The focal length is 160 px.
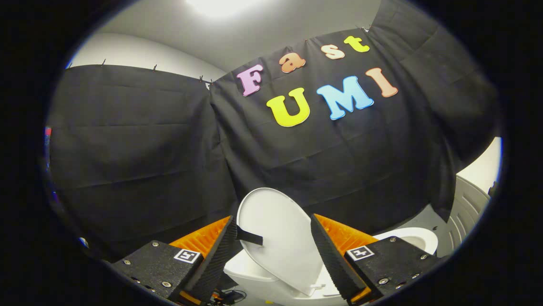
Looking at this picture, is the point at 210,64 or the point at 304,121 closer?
the point at 304,121

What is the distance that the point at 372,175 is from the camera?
90.0 cm

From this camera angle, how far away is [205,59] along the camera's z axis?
4.521 feet

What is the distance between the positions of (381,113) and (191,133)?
1362 millimetres

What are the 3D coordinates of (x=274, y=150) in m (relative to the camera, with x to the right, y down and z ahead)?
(0.021, -0.024, 1.128)

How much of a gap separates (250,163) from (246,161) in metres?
0.05

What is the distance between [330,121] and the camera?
98.3 centimetres

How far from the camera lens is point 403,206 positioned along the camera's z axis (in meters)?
0.81

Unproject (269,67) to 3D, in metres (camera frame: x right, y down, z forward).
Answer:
(-0.026, -0.806, 1.111)

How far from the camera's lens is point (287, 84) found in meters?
1.07

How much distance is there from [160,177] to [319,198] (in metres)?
1.06

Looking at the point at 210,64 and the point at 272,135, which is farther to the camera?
the point at 210,64

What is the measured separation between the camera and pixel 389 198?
854mm

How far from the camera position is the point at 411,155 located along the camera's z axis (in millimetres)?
782

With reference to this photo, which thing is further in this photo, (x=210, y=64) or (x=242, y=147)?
(x=210, y=64)

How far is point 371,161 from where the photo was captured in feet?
2.95

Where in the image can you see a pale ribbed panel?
(466, 212)

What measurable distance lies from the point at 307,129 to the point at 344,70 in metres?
0.60
